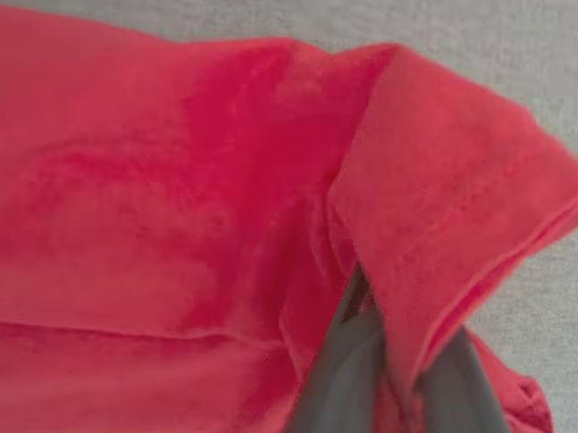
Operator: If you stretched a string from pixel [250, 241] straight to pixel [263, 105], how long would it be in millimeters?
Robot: 44 millimeters.
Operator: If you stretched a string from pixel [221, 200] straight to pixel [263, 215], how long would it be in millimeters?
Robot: 14 millimeters.
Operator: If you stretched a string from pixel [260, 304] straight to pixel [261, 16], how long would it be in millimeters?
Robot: 91 millimeters.
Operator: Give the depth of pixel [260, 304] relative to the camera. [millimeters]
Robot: 150 millimeters.
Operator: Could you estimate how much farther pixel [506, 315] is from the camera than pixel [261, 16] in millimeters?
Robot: 37 millimeters.
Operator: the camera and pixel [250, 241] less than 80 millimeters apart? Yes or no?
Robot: No.
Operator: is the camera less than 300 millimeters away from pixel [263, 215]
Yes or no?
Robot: Yes.
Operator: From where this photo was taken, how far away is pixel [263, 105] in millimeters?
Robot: 142 millimeters.
